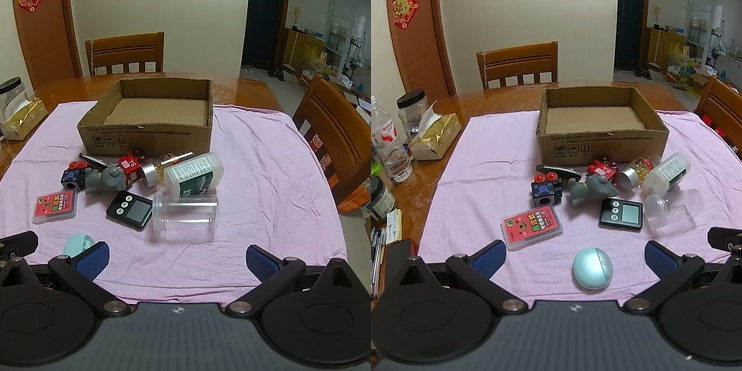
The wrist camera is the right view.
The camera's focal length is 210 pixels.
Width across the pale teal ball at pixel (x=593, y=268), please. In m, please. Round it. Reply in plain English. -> It measures about 0.05 metres.
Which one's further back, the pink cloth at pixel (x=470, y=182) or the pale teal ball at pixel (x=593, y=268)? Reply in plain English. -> The pink cloth sits farther back.
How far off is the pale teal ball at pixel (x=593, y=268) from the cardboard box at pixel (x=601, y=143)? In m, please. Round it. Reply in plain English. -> Looks like 0.22 metres.
